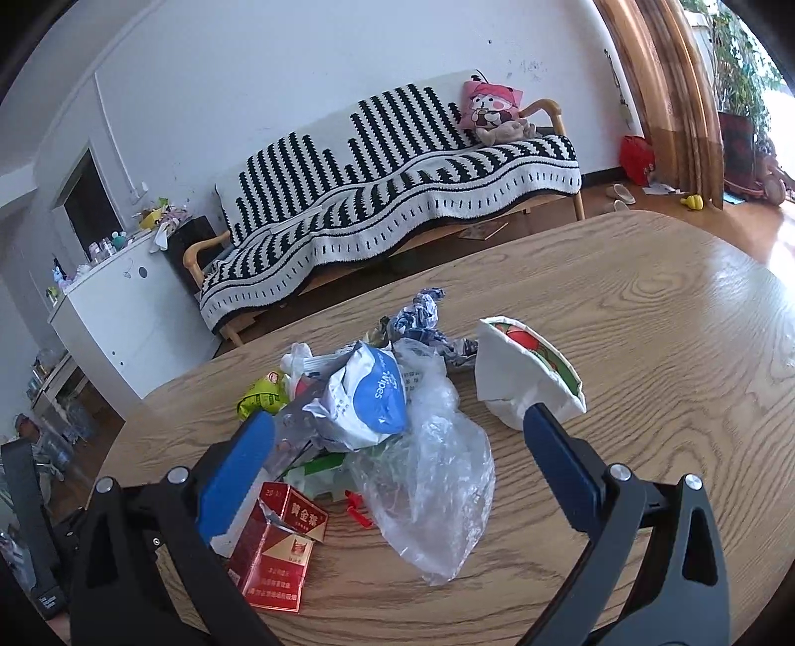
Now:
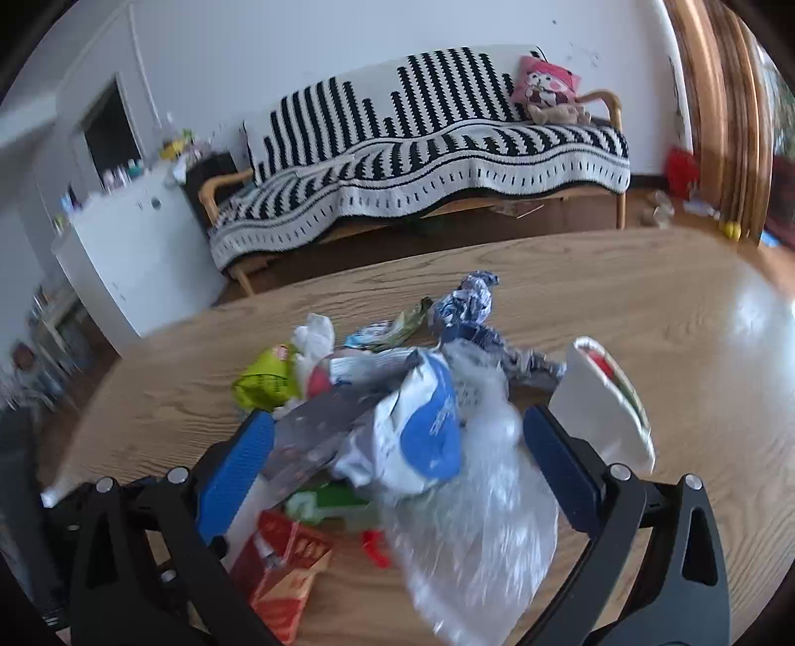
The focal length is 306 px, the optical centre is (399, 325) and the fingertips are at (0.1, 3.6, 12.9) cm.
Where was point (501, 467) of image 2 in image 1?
[434, 418]
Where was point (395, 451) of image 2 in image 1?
[349, 409]
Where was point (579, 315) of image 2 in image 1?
[515, 307]
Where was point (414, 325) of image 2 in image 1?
[378, 341]
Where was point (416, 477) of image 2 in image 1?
[370, 431]
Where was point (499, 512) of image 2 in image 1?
[435, 448]
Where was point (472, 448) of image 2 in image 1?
[415, 413]
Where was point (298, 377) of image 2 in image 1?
[288, 392]
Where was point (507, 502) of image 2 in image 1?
[442, 442]
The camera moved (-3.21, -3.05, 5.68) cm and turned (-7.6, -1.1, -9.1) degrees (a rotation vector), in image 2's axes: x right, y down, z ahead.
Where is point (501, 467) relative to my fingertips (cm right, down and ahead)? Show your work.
Match in image 1: (434, 418)
Lens distortion: too large to triangulate
Depth ≈ 12.9 cm
Right of the camera ≈ 4.9 cm
Down from the camera ≈ 6.8 cm
From the fingertips = (right, down, depth) - fingertips = (4.9, 6.8, 12.9) - (0.1, 3.6, 12.9) = (4.8, 3.2, 0.0) cm
Between the fingers? no
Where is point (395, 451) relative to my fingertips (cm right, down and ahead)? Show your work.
Match in image 1: (349, 409)
Lens distortion: small
Corrected for the turn = (349, 409) rotated by (7.6, 1.1, 9.1) degrees = (347, 358)
Shift in y = 358 - 451 = -93 px
Pixels from centre = 358 - 325 = 33 px
Depth = (focal length * move down - pixels from centre * move ahead) / shift = (306 * (-3.05) - 33 * 5.68) / (-93) = (-933.3 - 187.44) / (-93) = -1120.74 / (-93) = 12.1 cm
Right of the camera ≈ -0.2 cm
Down from the camera ≈ 5.3 cm
From the fingertips = (right, down, depth) - fingertips = (-0.2, 5.3, 12.1) - (0.1, 3.6, 12.9) = (-0.3, 1.7, -0.8) cm
Between the fingers? maybe
